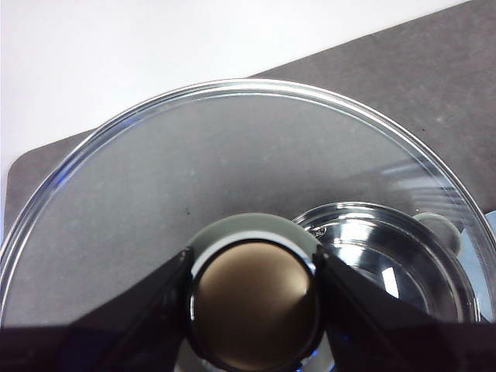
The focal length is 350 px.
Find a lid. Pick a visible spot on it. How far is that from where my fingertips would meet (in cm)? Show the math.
Where the fingertips would meet: pixel (253, 257), depth ≈ 13.3 cm
Lid: pixel (202, 154), depth ≈ 63.1 cm
Forward = object depth - fingertip depth = 63.1 - 13.3 = 49.8 cm
Right of the fingertips ≈ -9.2 cm
Down from the fingertips ≈ -8.4 cm
Straight-line distance = √(forward² + right² + down²) = √(49.8² + (-9.2)² + (-8.4)²) = 51.3 cm
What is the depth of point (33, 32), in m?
0.594
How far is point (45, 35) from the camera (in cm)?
60.5
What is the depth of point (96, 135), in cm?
15.5
